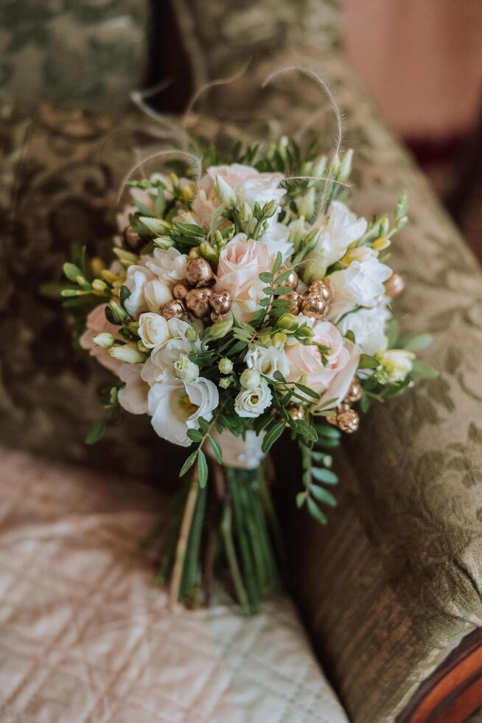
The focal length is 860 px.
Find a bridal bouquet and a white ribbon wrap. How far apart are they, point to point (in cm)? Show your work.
Bridal bouquet: at (242, 341), depth ≈ 51.9 cm
White ribbon wrap: at (239, 448), depth ≈ 62.2 cm
Difference in the image plane ≈ 7.6 cm
Depth difference = 62.2 - 51.9 = 10.3 cm
Straight-line distance = √(difference in the image plane² + depth difference²) = √(7.6² + 10.3²) = 12.8 cm
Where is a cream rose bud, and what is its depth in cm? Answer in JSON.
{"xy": [315, 365], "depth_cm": 52.9}
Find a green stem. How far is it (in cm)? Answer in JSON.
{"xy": [233, 559], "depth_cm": 70.6}
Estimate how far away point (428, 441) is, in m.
0.603
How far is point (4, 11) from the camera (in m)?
0.783
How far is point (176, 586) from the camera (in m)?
0.704
